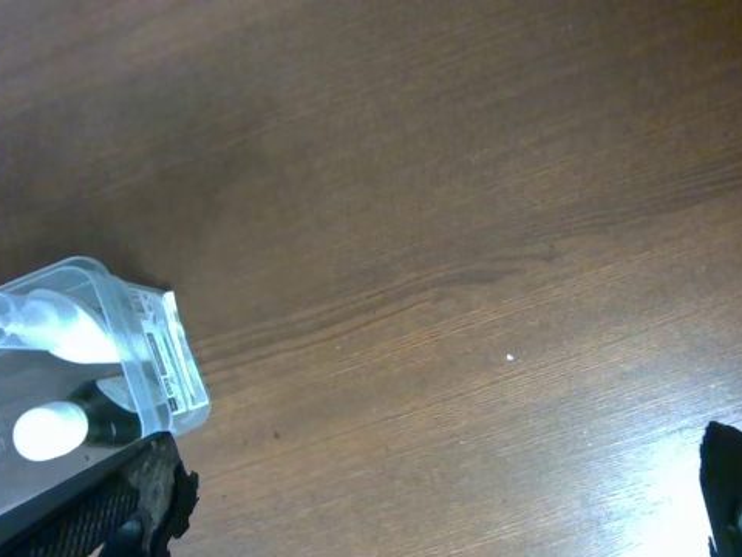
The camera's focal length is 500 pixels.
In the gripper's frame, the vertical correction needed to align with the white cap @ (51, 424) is 12.4 centimetres down.
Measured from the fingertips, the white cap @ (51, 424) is 28.7 centimetres away.
